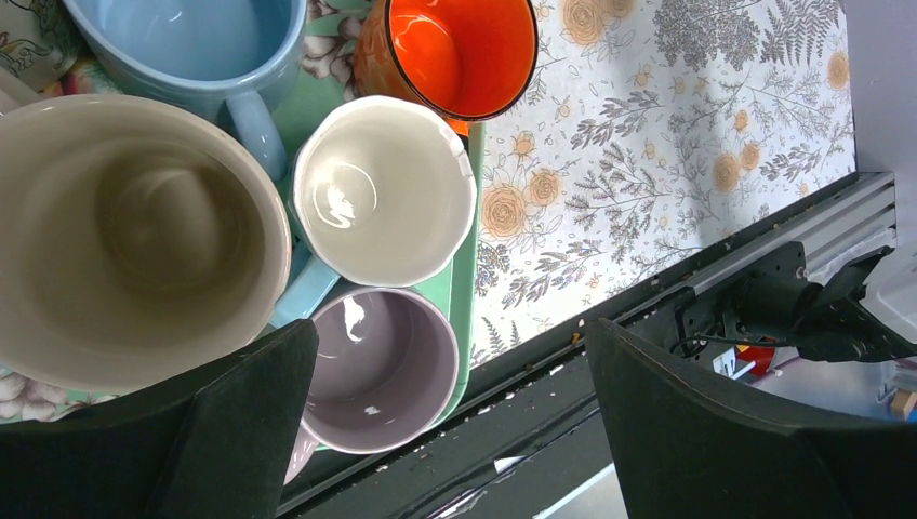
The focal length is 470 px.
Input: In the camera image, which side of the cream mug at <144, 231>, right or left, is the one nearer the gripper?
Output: right
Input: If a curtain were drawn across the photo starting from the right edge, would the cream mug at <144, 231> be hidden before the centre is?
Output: no
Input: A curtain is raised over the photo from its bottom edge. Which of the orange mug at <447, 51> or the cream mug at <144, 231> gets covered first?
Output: the cream mug
